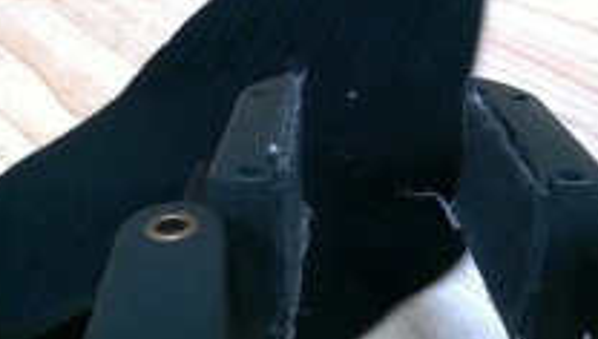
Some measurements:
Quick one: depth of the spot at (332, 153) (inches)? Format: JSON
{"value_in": 5.6}

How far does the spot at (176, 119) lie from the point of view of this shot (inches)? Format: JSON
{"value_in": 6.1}

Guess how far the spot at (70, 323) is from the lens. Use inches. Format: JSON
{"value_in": 2.6}

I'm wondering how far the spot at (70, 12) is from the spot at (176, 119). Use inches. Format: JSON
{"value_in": 2.0}

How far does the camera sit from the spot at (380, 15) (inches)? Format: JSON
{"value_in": 6.5}

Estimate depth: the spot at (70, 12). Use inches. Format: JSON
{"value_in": 6.9}

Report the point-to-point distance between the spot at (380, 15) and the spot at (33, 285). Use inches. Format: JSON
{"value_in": 4.1}

